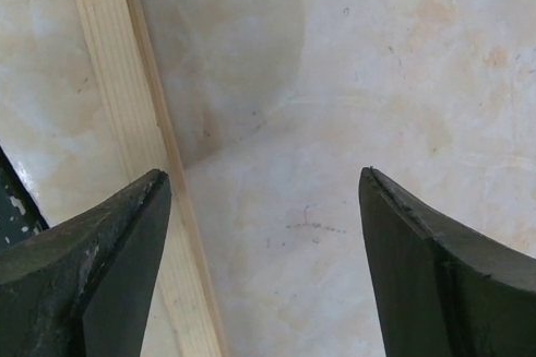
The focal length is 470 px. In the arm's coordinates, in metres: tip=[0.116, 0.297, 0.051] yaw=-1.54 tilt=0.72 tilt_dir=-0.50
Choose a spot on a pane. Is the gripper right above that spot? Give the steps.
Pane: pixel (444, 16)
Going straight down, the gripper lands at: (223, 141)
Gap right in the image ≈ 0.102 m
Gap up in the image ≈ 0.047 m
Image right, in the arm's axes = (cos(yaw), sin(yaw)) = (cos(-1.54), sin(-1.54)) = (0.031, -1.000)
Image up, in the arm's axes = (-sin(yaw), cos(yaw)) = (1.000, 0.031)
Move = gap right * image right + gap up * image up = 0.102 * (0.031, -1.000) + 0.047 * (1.000, 0.031) = (0.050, -0.101) m
Goal = tip + move = (0.116, 0.297) + (0.050, -0.101) = (0.166, 0.196) m
Length of the move = sqrt(0.050^2 + (-0.101)^2) = 0.113 m
Lined up (within 0.02 m)? 0.113 >= 0.02, so no
